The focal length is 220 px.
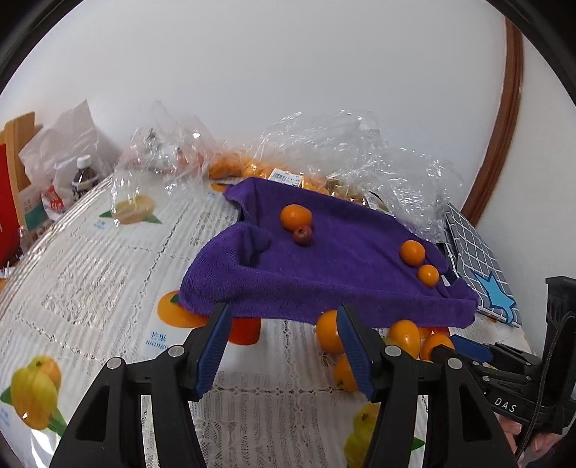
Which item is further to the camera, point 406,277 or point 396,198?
point 396,198

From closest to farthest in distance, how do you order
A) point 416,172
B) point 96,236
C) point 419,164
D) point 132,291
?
point 132,291 < point 96,236 < point 419,164 < point 416,172

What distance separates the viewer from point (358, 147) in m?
0.44

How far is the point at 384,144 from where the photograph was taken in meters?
0.47

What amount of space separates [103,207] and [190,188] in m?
0.14

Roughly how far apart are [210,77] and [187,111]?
0.301ft

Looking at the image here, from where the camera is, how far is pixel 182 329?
140 millimetres

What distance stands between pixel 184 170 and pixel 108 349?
25.5 cm

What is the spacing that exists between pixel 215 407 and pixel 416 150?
25.88 inches

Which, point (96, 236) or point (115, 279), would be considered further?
point (96, 236)

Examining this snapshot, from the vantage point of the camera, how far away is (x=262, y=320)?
0.564ft

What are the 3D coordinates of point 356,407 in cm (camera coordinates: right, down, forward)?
(5.1, 12.6, 12.2)

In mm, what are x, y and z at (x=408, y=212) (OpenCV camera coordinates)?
(242, -47, 404)

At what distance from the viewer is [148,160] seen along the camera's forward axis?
26.3cm

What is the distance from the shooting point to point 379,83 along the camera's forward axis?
41.2cm

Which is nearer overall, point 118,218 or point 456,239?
point 118,218

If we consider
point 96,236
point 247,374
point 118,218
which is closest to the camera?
point 247,374

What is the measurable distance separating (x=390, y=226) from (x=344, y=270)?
177mm

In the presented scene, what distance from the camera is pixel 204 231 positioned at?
24.7 centimetres

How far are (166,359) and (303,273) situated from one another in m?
0.18

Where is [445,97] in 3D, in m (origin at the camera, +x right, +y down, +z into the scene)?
(0.438, -0.392, 0.419)

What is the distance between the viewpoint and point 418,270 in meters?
0.31

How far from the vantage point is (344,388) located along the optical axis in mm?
132
